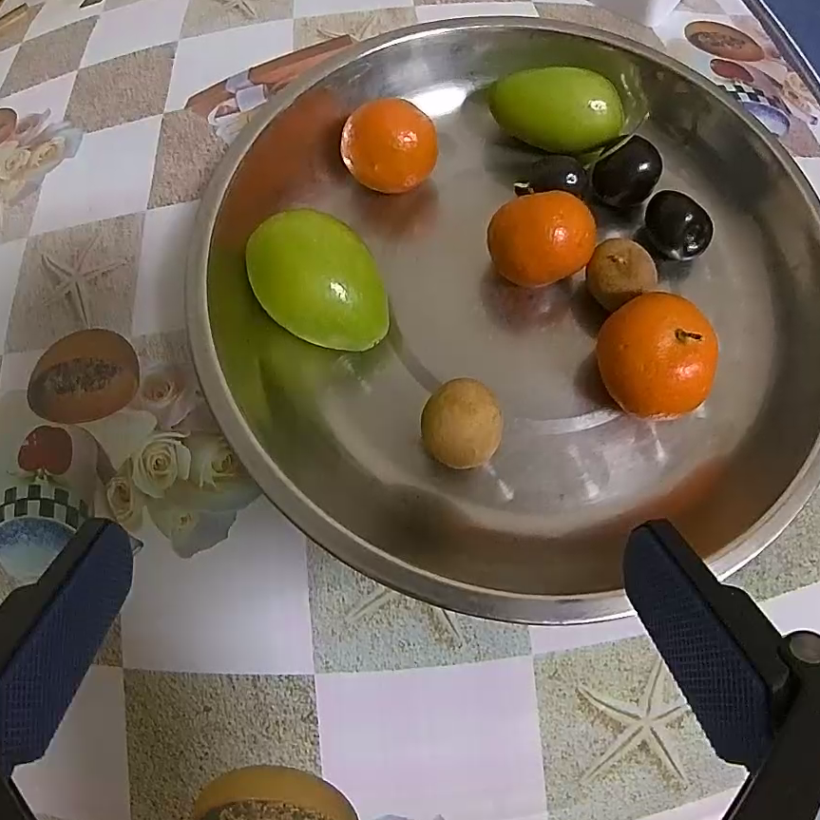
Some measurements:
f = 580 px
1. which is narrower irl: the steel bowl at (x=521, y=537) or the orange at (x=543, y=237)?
The orange.
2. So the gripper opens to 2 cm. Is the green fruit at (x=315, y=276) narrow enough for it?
No.
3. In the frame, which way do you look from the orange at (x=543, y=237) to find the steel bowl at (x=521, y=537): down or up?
Down.
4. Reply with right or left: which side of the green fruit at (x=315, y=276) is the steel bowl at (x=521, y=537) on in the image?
Right.
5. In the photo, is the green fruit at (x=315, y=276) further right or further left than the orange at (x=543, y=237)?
Left.
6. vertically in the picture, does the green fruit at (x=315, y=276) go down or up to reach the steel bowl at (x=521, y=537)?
Down.
